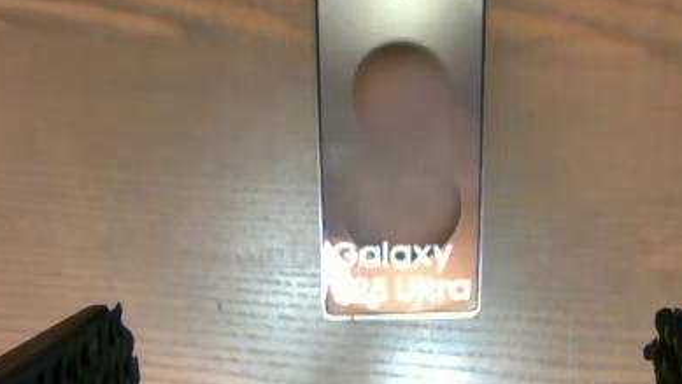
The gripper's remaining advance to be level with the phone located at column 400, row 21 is 7.5 in.
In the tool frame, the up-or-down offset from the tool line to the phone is 0.2 in up.
